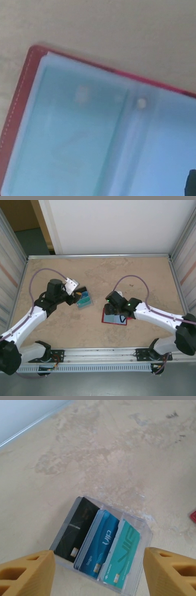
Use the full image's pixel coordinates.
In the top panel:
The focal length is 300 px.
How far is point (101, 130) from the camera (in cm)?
18.5
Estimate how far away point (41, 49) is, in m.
0.200
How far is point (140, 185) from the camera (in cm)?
18.1
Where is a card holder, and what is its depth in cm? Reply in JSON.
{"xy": [133, 161], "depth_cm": 18.2}
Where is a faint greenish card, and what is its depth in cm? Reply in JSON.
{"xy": [65, 147], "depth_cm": 18.7}
